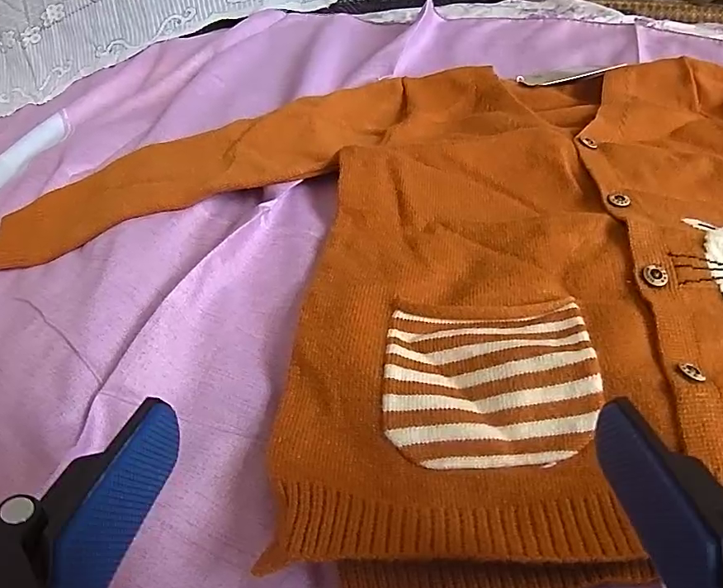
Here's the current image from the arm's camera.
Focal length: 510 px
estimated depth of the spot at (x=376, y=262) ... 24 cm
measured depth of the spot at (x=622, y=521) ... 13 cm
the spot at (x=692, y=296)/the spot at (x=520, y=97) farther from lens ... the spot at (x=520, y=97)
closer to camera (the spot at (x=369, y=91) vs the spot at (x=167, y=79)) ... the spot at (x=369, y=91)
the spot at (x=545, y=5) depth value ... 50 cm
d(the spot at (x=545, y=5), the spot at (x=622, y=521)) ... 57 cm
